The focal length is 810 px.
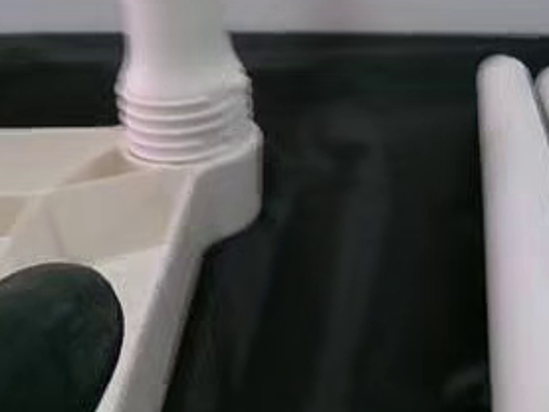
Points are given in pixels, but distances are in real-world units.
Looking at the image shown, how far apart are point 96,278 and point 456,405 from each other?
0.539ft

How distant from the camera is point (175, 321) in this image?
0.257 m

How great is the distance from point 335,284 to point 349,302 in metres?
0.013

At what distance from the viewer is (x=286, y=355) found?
0.258 metres

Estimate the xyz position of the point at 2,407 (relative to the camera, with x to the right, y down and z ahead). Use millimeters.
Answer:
(-24, 17, 69)

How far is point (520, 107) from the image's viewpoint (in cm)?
36.9

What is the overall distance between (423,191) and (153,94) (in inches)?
5.22

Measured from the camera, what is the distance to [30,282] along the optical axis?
0.090 metres

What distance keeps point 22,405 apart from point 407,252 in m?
0.254

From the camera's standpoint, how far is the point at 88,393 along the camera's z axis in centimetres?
8.7

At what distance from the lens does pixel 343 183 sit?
368mm

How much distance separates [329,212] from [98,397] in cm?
25.9

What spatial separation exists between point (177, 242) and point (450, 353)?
97mm

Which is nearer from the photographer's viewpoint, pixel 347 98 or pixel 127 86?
pixel 127 86

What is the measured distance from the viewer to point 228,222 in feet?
1.049

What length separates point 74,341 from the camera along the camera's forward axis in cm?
8.5

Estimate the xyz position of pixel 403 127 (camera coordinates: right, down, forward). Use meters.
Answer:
(0.068, -0.041, 0.420)

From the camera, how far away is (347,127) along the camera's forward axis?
0.421m

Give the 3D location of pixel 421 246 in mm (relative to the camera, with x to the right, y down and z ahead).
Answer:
(59, 16, 318)
